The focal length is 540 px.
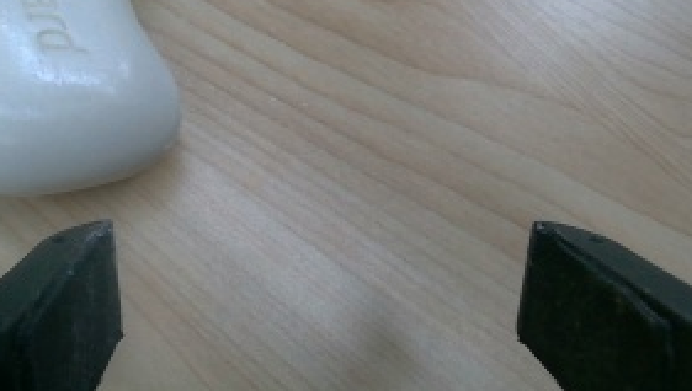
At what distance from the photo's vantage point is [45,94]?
9.9 cm

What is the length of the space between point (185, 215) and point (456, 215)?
2.77 inches

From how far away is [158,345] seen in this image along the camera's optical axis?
0.115 metres

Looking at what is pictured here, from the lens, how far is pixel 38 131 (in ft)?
0.325

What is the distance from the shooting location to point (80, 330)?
73mm

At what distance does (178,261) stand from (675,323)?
96 mm

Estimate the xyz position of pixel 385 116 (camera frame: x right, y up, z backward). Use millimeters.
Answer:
(10, 21, -151)

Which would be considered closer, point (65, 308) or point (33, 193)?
point (65, 308)

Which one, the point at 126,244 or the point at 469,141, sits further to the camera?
the point at 469,141

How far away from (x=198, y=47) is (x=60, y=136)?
0.178ft

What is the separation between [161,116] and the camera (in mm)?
112

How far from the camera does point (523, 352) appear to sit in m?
0.137

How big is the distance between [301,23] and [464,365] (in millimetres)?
102

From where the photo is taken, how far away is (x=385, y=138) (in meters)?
0.149

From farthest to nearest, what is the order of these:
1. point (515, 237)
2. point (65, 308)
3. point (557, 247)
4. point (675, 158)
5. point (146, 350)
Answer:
point (675, 158) → point (515, 237) → point (146, 350) → point (557, 247) → point (65, 308)

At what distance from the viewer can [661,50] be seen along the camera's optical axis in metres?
0.185

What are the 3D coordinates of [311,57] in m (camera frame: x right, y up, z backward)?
(-0.010, 0.038, -0.152)

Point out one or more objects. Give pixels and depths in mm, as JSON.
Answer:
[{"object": "soap", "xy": [52, 65], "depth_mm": 101}]
